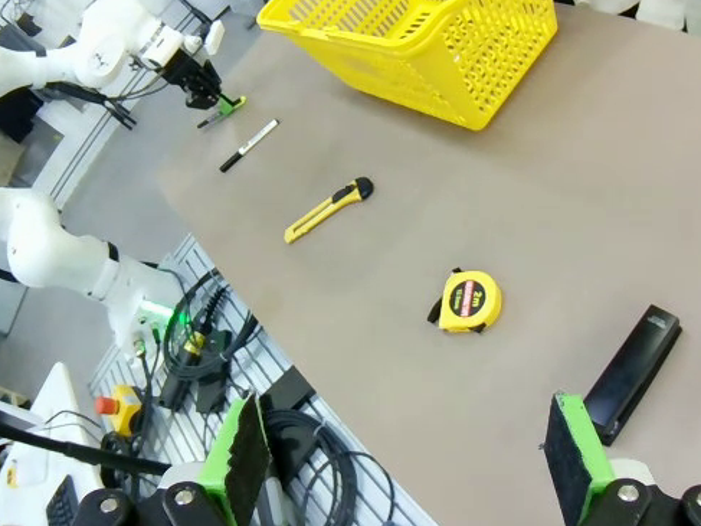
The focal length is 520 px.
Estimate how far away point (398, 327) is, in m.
0.56
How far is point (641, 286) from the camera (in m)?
0.44
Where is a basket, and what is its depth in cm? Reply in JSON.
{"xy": [442, 12], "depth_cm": 45.3}
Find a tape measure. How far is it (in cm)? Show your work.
Position in the image: (471, 303)
Edges: (454, 332), (486, 272)
Apparent size = √((486 − 454)² + (332 − 272)²) = 68 px
Real size ≈ 6.6 cm
Depth = focal length × real size / apparent size = 520 × 6.6 / 68 = 50.5 cm
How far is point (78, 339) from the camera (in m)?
2.91
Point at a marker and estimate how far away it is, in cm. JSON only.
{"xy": [272, 124], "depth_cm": 87.0}
